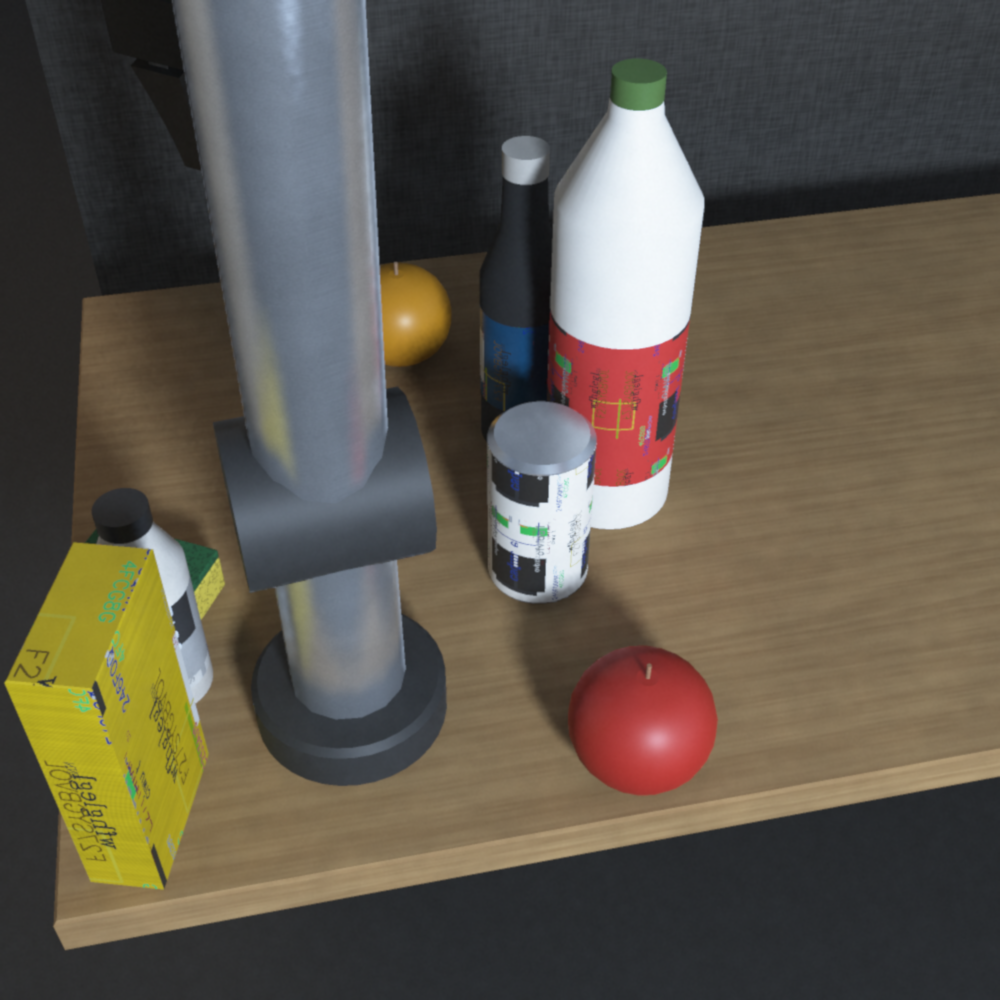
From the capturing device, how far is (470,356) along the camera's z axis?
3.353 ft

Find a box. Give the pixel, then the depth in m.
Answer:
(112, 713), 0.592 m

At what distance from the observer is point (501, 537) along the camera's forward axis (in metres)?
0.802

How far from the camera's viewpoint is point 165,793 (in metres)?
0.677

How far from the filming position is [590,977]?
136.4 cm

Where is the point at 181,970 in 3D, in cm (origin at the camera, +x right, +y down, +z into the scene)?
(-34.0, 50.3, 136.9)

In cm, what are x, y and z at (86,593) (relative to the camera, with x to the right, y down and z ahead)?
(-19.6, 4.4, 60.7)

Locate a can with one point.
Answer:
(540,500)

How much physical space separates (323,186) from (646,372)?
0.355 meters

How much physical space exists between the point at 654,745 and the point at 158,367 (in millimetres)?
537

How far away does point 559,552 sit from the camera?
799mm

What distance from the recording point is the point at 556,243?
761 mm

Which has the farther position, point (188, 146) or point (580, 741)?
point (188, 146)

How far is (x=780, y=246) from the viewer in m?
1.136

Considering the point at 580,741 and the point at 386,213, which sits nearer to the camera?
the point at 580,741

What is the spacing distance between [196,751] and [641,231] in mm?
386

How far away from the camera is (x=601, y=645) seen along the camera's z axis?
0.809 meters

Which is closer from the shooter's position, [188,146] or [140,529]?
[140,529]

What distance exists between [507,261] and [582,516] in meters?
0.177
